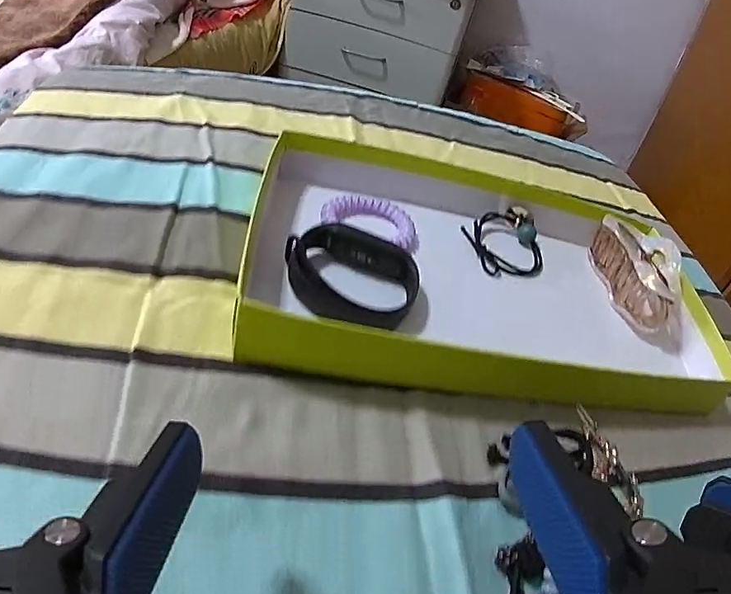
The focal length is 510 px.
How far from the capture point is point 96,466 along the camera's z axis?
0.154m

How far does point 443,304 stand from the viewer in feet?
0.846

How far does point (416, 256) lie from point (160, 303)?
140 mm

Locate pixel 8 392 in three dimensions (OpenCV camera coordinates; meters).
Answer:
(-0.139, 0.038, 0.160)

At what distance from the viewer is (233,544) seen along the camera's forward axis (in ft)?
0.492

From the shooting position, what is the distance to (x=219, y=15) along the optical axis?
2.884 ft

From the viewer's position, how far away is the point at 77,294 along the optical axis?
20.4 cm

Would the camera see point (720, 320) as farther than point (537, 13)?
No

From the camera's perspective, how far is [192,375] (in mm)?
192

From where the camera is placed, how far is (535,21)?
1.261 meters

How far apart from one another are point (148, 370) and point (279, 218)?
0.120 m

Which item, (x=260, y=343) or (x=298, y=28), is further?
(x=298, y=28)

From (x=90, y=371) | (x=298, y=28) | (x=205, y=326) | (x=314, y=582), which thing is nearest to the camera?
(x=314, y=582)

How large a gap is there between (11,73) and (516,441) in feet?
2.030

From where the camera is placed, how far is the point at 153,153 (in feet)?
0.970

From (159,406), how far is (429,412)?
4.34 inches

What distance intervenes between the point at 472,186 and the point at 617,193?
0.224 m

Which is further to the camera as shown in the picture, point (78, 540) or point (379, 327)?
point (379, 327)

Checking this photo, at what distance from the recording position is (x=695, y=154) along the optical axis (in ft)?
3.155

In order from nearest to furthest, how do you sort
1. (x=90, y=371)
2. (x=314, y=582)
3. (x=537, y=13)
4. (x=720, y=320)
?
1. (x=314, y=582)
2. (x=90, y=371)
3. (x=720, y=320)
4. (x=537, y=13)

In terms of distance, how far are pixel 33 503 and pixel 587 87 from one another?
1.594 metres

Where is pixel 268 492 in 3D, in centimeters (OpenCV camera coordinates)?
(-3.4, 6.9, 16.8)

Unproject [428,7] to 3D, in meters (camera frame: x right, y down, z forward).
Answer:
(0.134, -0.599, 0.922)
